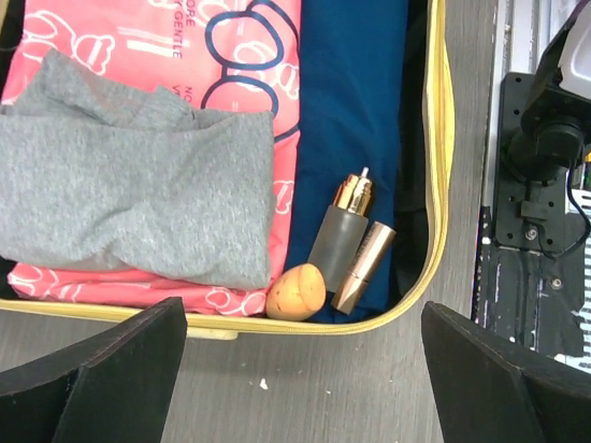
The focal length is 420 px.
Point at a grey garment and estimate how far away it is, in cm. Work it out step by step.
Pixel: (113, 176)
Edges: (117, 269), (137, 90)
Span in the image = sqrt((137 - 117)^2 + (269 - 90)^2) = 180 px
Physical span: about 15.0 cm
Distance from the camera = focal length * physical span / span in the image = 420 * 15.0 / 180 = 35.0 cm
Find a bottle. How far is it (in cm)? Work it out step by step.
Pixel: (343, 228)
Edges: (324, 220), (363, 235)
Span in the image = sqrt((363 - 324)^2 + (235 - 220)^2) = 42 px
Physical span: about 3.5 cm
Distance from the camera = focal length * physical span / span in the image = 420 * 3.5 / 42 = 35.0 cm
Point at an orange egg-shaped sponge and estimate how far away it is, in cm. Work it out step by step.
Pixel: (298, 293)
Edges: (267, 309), (323, 281)
Span in the image = sqrt((323 - 267)^2 + (309 - 281)^2) = 63 px
Physical span: about 5.0 cm
Distance from the camera = focal length * physical span / span in the image = 420 * 5.0 / 63 = 33.3 cm
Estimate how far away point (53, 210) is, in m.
0.306
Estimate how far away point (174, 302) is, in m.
0.140
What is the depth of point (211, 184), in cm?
32.4
